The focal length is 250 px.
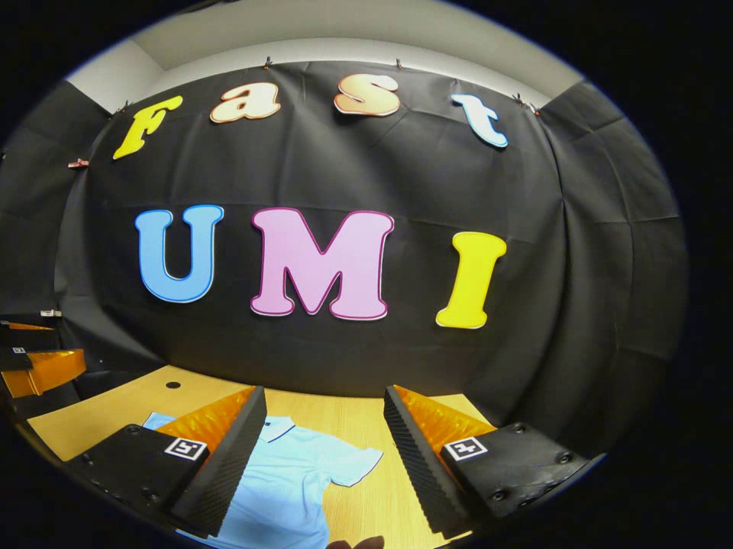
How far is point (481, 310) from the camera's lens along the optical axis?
2.128 ft

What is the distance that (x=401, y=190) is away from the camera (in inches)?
23.48

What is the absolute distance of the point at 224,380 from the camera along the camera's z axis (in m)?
0.640

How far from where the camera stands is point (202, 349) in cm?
60.0

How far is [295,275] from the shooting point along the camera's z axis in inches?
23.05

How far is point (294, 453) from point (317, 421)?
0.148 m

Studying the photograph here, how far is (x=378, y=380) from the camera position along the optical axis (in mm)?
657

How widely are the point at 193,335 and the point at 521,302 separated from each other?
3.345 feet

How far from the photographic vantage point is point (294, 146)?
54.7 centimetres

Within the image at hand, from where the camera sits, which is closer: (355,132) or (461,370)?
(355,132)

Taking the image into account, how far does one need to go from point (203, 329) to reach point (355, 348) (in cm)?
44.7

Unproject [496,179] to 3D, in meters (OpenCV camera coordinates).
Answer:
(0.408, -0.322, 0.620)

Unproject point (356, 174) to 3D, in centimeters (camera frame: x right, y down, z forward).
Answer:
(-1.8, -28.8, 57.9)

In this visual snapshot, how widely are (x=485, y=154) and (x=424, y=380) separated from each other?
0.796 metres

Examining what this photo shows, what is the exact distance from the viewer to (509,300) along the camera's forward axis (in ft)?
2.148

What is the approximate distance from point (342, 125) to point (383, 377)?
0.818 metres

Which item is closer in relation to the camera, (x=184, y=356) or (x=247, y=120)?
(x=247, y=120)

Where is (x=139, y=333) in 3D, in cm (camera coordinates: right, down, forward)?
(-76.1, 22.9, 54.2)

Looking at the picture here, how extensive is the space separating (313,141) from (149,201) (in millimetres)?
521

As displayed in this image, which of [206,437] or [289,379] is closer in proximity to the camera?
[206,437]

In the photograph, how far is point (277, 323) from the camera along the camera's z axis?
599 millimetres
